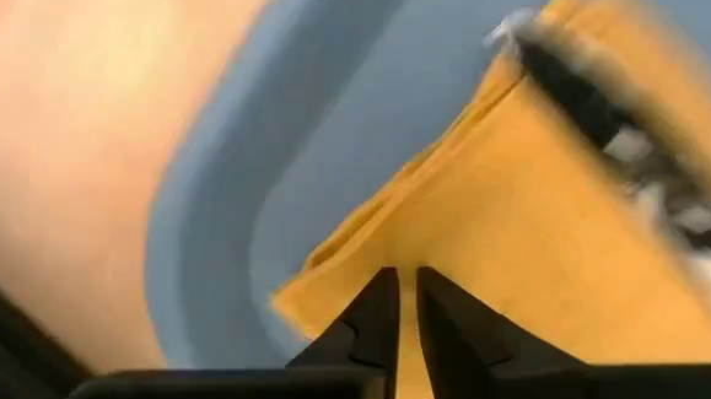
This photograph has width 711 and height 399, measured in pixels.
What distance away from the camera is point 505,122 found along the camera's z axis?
96mm

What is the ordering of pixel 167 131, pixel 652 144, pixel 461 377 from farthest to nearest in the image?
pixel 167 131 → pixel 652 144 → pixel 461 377

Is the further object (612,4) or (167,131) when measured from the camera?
(167,131)

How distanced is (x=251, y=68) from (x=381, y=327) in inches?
2.99

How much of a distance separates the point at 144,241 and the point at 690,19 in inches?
6.20

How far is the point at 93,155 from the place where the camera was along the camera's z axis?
120 millimetres

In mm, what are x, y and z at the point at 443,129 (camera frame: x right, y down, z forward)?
(23, -18, 104)

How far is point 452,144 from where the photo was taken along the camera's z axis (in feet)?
0.323

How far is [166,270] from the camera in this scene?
0.364ft

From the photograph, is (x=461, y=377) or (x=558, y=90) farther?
(x=558, y=90)

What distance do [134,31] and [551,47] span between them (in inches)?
4.25

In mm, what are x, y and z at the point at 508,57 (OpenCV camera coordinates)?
(36, -34, 93)

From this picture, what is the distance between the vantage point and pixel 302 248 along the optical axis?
118mm

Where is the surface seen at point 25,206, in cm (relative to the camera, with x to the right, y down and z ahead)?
(-10.5, 0.2, 12.8)

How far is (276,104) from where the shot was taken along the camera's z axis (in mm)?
109

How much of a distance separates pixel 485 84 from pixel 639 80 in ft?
0.114

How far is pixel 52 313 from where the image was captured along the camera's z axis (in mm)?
134

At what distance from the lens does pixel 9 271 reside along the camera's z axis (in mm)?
134

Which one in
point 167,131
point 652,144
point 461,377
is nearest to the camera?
point 461,377

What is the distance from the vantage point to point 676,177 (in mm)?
92

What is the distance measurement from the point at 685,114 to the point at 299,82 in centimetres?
9.4

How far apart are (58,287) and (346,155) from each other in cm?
10.7
